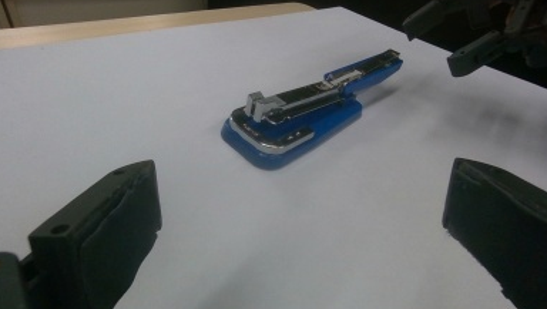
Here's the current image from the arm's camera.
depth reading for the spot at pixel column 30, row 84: 236 millimetres
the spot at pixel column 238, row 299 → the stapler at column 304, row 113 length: 140 millimetres
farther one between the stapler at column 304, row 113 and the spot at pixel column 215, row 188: the stapler at column 304, row 113
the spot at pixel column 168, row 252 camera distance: 156 millimetres
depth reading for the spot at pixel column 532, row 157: 297 millimetres
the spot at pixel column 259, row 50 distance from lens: 365 millimetres
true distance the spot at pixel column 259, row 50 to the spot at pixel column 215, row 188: 225 millimetres
